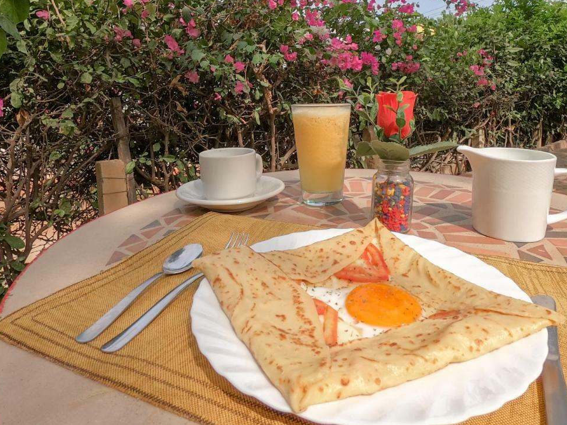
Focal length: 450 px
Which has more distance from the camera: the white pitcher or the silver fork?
The white pitcher
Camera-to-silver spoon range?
38.3 centimeters
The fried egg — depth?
32.0 centimeters
